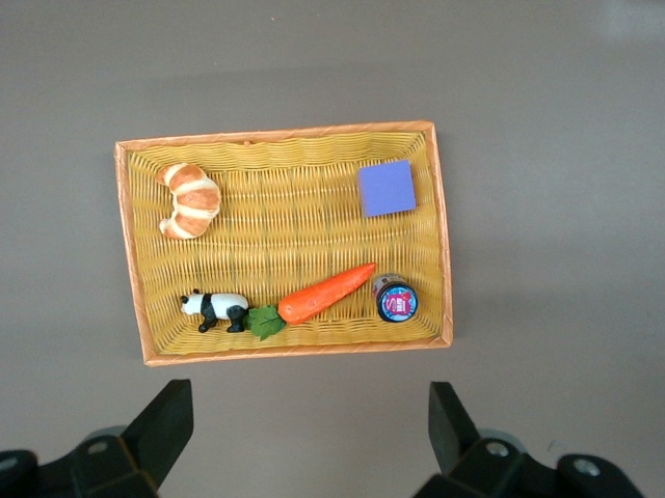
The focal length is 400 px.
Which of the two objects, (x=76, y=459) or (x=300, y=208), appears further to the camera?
(x=300, y=208)

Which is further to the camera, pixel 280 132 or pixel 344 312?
pixel 344 312

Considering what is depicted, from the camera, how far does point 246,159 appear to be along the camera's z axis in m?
0.521

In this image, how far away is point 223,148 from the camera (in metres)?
0.501

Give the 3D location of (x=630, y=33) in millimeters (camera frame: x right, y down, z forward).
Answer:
(399, -298, 542)

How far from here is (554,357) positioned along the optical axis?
1.879ft

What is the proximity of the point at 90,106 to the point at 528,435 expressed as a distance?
771 mm

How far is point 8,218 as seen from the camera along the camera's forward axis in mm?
553

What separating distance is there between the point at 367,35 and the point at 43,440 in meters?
0.730

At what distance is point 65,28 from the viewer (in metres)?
0.537

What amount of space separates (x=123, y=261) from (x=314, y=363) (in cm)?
30.3

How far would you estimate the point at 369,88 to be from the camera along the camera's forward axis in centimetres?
54.5

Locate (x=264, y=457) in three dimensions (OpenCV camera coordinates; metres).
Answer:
(-0.103, 0.295, 0.579)

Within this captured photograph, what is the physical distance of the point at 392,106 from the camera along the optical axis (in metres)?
0.547

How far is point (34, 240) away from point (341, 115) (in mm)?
459

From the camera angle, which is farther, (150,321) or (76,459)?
(150,321)

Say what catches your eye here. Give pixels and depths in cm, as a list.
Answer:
- yellow tray (292, 239): 55.3 cm

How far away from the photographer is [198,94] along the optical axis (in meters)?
0.544
